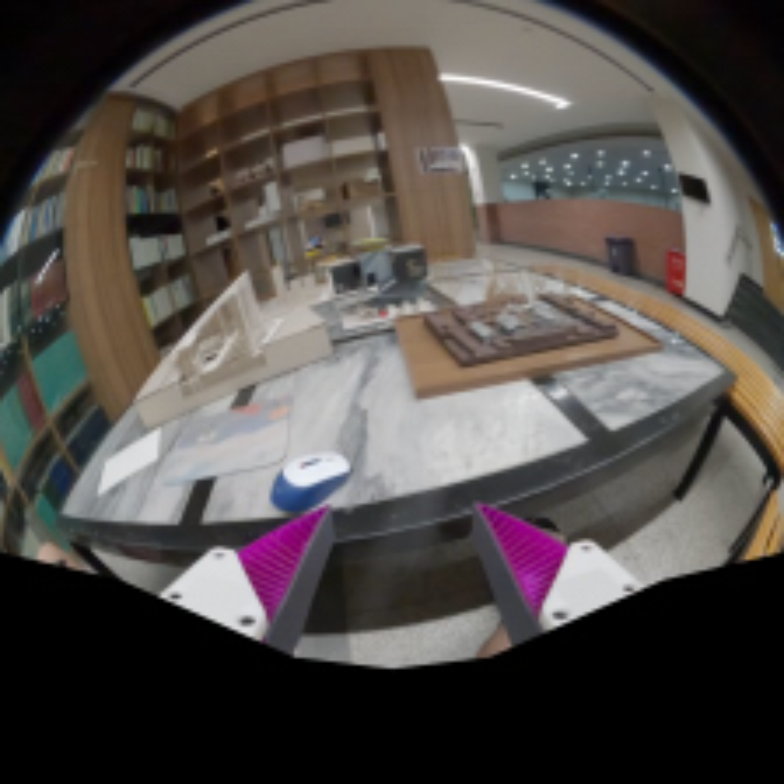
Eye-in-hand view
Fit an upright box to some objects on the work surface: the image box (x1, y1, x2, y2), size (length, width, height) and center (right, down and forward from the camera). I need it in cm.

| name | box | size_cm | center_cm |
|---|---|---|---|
| blue and white computer mouse | [270, 452, 350, 511] | [10.1, 4.8, 3.4] | [-10.0, 11.4, 35.7] |

